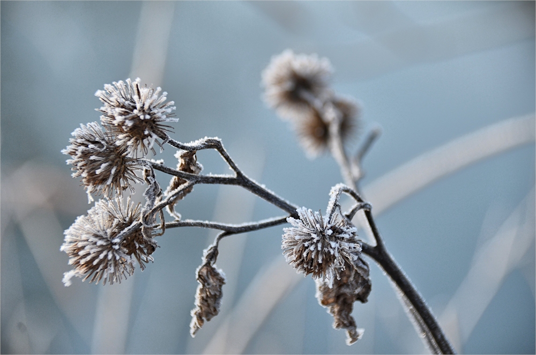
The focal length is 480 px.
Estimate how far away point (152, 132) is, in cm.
12.6
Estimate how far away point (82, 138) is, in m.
0.127
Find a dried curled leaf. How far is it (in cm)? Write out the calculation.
Pixel: (346, 297)
Opposite edges: (346, 343), (356, 259)
Size in pixels = √((356 - 346)² + (343 - 259)²) = 85 px
True size ≈ 2.6 cm
Distance = focal length × true size / size in pixels = 480 × 2.6 / 85 = 14.7 cm
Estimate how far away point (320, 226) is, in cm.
12.8
